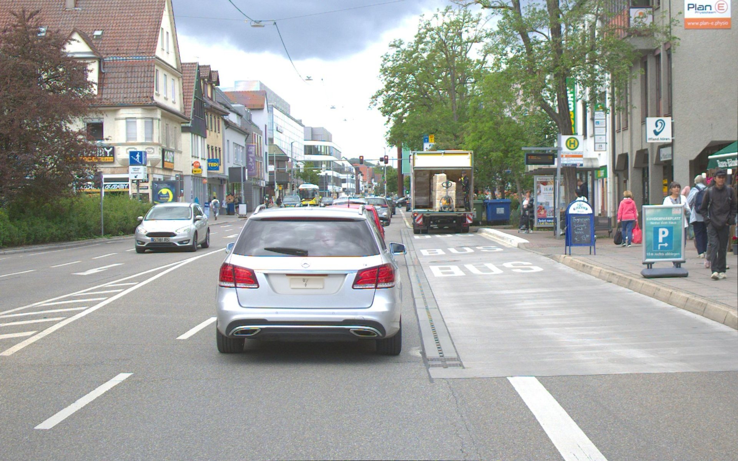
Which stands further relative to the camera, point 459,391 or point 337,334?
point 337,334

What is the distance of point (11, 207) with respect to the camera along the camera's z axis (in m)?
48.3

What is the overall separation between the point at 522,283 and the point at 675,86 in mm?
23031

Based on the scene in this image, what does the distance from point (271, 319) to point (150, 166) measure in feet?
188

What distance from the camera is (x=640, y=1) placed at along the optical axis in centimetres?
4205

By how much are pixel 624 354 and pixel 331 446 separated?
18.1ft

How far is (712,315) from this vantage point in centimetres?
1620

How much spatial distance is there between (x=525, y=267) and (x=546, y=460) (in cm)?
2108

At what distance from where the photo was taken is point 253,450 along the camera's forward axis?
319 inches

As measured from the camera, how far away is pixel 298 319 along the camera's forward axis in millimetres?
11778

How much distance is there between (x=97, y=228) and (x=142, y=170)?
15615 mm

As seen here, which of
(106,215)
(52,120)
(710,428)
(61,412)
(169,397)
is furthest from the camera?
(106,215)

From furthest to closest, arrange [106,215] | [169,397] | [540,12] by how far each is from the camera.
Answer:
[106,215] > [540,12] > [169,397]

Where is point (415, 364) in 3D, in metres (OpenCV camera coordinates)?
(0.47, 1.32, 12.56)

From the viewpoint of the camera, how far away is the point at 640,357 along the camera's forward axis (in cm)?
1285

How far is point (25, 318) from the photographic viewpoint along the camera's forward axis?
1690cm

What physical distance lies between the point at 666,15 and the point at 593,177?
21.4ft

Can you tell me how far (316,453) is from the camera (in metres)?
8.06

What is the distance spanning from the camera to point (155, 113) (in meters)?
78.8

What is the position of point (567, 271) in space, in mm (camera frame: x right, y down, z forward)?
(4046, 914, 26490)

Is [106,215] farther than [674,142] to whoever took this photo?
Yes

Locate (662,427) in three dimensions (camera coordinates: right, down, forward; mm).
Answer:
(2002, 1356, 8906)

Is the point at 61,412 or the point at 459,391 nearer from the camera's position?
the point at 61,412
